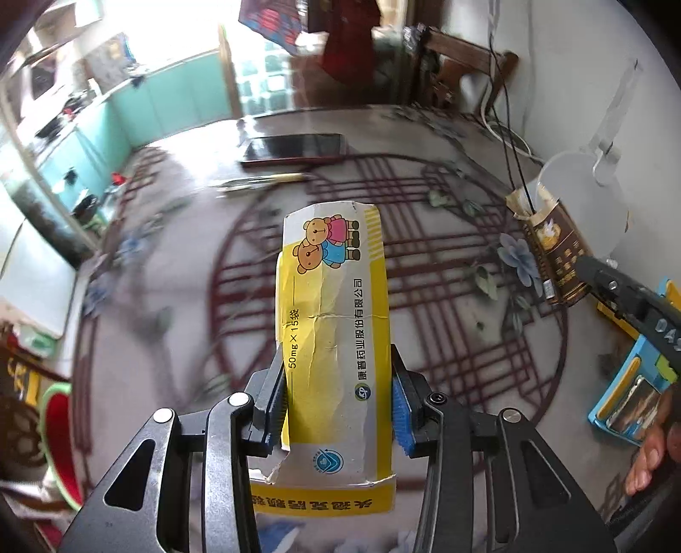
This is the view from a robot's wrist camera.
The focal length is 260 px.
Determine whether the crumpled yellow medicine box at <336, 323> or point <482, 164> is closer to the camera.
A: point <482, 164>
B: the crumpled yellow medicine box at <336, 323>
B

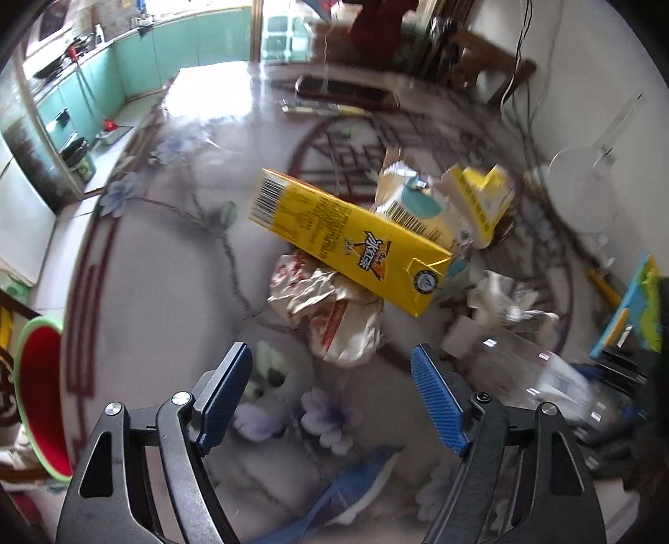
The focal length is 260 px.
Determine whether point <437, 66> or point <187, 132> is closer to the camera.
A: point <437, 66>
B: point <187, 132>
B

